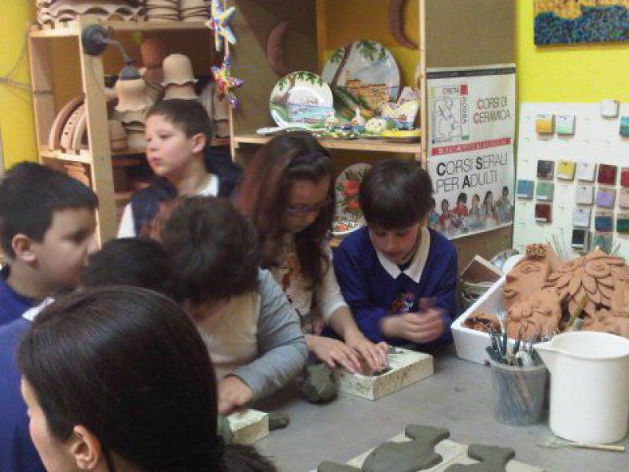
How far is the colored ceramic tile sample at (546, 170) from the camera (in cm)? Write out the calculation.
Edges: (545, 160), (545, 179)
Real size ≈ 4.7 cm
Size in the image = 179 - 160 = 19 px
Focal length ≈ 780 px
Depth = focal length × real size / size in the image = 780 × 4.7 / 19 = 192.9 cm
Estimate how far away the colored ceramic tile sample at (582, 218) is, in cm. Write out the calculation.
Edges: (581, 206), (581, 227)
Real size ≈ 4.8 cm
Size in the image = 227 - 206 = 21 px
Depth = focal length × real size / size in the image = 780 × 4.8 / 21 = 178.3 cm
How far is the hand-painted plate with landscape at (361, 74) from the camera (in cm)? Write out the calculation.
Edges: (321, 76), (401, 76)
Real size ≈ 22.2 cm
Size in the image = 401 - 321 = 80 px
Depth = focal length × real size / size in the image = 780 × 22.2 / 80 = 216.4 cm
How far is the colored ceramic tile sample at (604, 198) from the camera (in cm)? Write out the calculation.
Edges: (605, 187), (605, 208)
Real size ≈ 4.7 cm
Size in the image = 208 - 187 = 21 px
Depth = focal length × real size / size in the image = 780 × 4.7 / 21 = 174.6 cm
